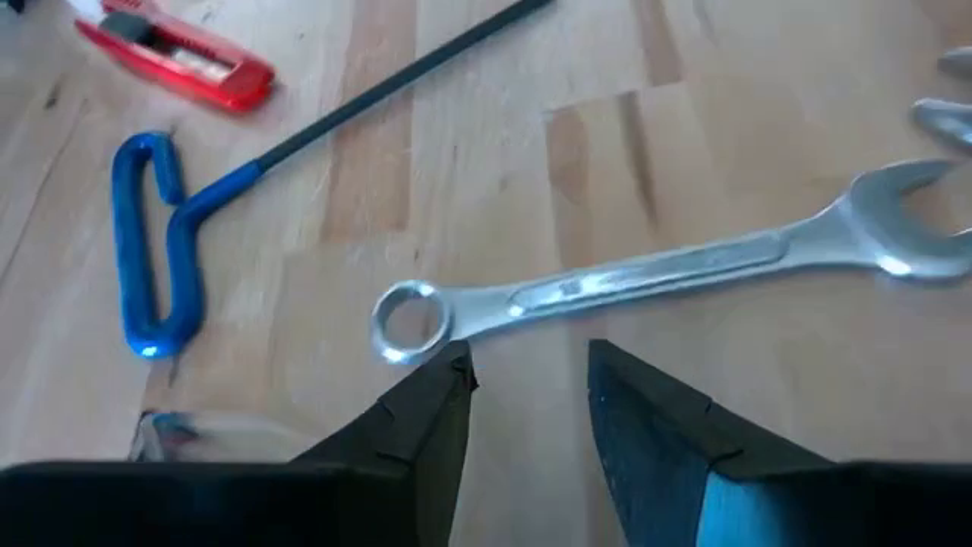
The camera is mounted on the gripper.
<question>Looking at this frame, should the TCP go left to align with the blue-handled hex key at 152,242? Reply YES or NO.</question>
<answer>YES</answer>
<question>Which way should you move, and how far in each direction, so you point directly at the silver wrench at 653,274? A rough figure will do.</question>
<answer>3 centimetres to the right / 1 centimetre up</answer>
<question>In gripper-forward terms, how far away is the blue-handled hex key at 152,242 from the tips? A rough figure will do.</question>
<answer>Around 7 centimetres</answer>
